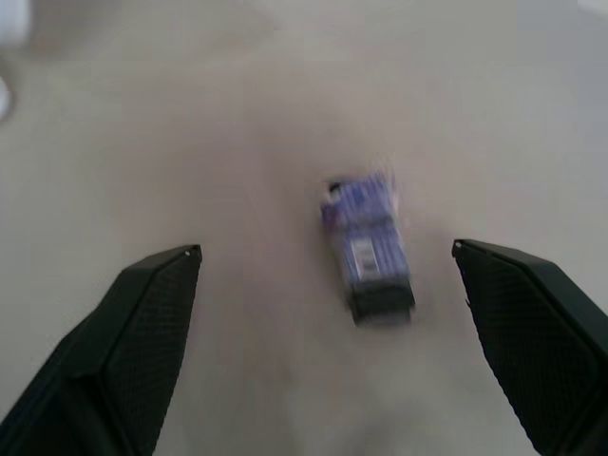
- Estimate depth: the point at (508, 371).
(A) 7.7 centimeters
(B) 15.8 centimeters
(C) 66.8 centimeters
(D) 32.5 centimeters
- A
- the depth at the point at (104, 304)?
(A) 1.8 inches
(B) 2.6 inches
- B
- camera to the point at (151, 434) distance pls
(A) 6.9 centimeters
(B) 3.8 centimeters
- A
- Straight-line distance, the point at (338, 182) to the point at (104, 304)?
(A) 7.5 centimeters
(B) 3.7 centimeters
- A
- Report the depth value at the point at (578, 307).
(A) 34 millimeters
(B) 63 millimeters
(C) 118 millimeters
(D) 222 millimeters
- B
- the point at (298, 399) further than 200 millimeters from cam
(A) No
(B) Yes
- A
